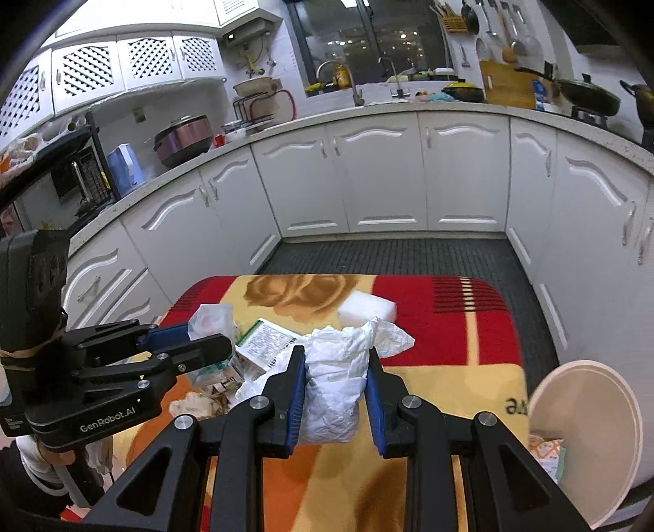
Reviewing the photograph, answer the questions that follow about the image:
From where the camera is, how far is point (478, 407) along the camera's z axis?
189mm

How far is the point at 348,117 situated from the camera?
98.9 centimetres

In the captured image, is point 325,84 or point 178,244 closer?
point 178,244

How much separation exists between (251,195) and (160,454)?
1.410 meters

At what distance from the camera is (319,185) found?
1302 millimetres

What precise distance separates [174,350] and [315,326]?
211 millimetres

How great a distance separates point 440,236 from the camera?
1307 mm

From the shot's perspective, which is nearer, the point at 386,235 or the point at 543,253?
the point at 543,253

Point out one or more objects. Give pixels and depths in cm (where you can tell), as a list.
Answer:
- table [449,356]: 24.1 cm
- bin [589,426]

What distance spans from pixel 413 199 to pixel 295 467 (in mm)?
1295

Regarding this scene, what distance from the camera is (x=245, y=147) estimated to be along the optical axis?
46.39 inches

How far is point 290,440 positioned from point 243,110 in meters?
2.077

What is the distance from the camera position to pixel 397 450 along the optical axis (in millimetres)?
66

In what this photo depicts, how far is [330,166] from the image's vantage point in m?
1.208

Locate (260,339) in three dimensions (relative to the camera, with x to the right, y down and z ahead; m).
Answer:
(-0.072, 0.051, 0.259)

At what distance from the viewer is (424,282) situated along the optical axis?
1.110ft

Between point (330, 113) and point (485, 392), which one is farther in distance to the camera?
point (330, 113)

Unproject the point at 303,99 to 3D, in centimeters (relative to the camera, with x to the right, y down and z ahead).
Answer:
(-17.7, -135.3, 140.6)
